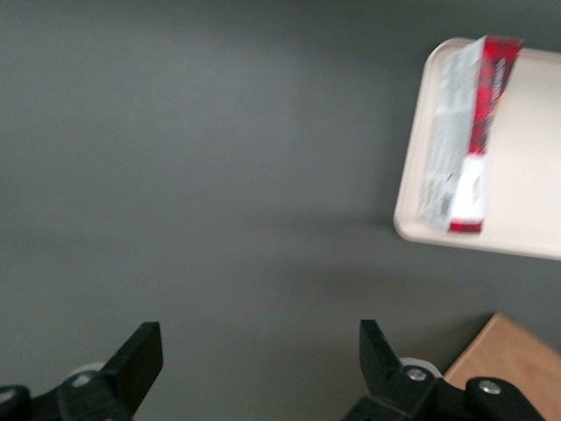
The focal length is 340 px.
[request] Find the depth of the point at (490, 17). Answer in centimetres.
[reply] 43.1 centimetres
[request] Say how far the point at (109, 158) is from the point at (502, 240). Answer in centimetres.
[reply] 57.0 centimetres
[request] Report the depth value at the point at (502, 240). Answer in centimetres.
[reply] 48.9 centimetres
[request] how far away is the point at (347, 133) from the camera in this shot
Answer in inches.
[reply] 18.1 inches
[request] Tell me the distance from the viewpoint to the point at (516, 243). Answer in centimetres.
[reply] 49.1 centimetres
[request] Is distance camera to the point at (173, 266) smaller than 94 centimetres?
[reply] yes
